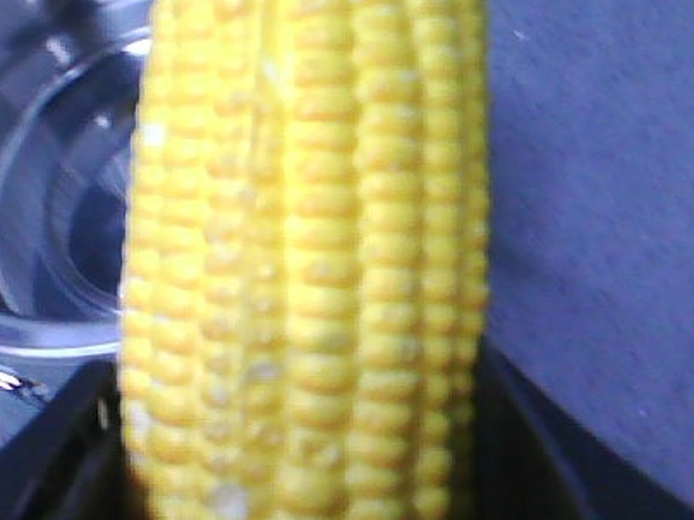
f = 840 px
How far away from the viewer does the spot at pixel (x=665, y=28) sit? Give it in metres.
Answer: 0.481 meters
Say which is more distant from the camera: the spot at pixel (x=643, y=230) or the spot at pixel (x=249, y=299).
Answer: the spot at pixel (x=643, y=230)
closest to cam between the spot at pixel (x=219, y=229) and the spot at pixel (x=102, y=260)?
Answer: the spot at pixel (x=219, y=229)
